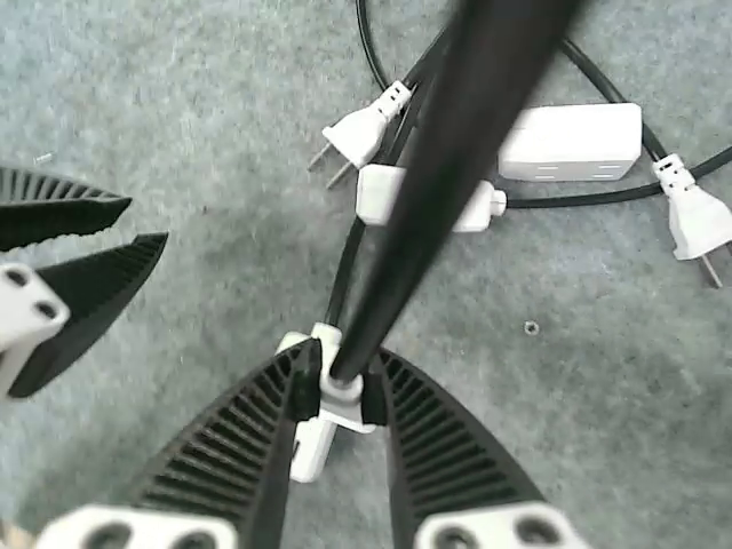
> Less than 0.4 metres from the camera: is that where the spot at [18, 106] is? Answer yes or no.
yes
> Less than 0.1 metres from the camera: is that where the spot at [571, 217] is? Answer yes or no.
no
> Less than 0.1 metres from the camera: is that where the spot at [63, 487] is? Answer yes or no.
no
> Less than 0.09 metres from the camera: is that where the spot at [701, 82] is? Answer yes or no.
no
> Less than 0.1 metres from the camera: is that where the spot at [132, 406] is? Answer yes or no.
no
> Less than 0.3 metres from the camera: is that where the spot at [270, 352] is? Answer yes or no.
yes
